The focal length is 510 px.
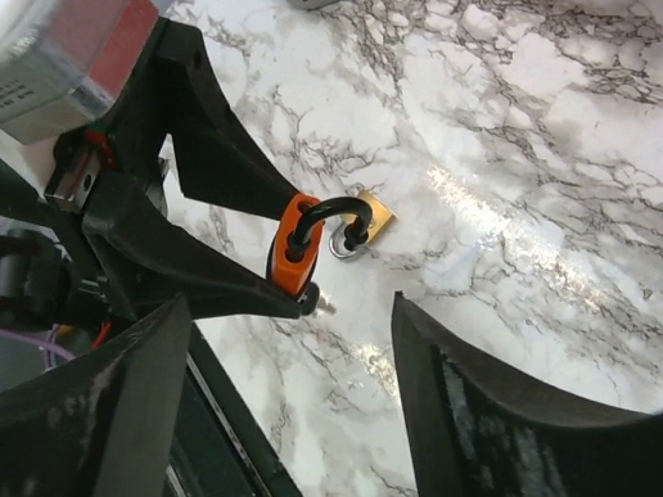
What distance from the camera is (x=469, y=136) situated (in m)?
0.393

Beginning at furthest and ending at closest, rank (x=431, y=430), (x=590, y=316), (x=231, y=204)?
1. (x=590, y=316)
2. (x=231, y=204)
3. (x=431, y=430)

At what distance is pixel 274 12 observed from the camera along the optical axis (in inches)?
21.01

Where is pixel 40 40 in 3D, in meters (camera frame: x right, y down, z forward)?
(-0.062, -0.044, 0.103)

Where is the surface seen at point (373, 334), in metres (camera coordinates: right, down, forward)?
(0.032, 0.066, 0.393)

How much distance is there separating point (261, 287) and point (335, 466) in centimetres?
22.0

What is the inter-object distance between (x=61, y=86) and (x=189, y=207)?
0.425m

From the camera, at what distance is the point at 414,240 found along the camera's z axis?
0.394 m

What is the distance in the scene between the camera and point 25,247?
1.437ft

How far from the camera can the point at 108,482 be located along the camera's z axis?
0.287 ft

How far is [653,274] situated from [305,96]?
0.323 m

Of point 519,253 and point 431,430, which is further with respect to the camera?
point 519,253

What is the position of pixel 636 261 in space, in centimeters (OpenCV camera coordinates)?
(19.0, 0.8, 32.0)

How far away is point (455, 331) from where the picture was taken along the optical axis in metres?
0.363

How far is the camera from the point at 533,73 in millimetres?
379

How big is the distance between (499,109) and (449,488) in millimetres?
347

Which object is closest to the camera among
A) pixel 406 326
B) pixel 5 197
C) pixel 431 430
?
pixel 431 430

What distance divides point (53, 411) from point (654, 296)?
13.22 inches

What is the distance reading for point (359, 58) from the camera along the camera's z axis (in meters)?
0.463

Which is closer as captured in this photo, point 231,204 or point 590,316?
point 231,204

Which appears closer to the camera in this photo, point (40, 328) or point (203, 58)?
point (203, 58)

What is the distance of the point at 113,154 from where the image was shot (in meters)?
0.172
